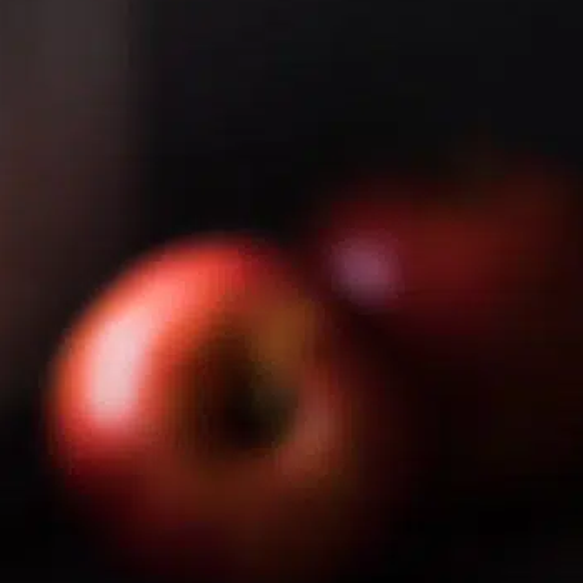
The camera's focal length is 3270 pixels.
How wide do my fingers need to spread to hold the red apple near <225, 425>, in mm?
79
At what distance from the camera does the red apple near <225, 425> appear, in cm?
69.4
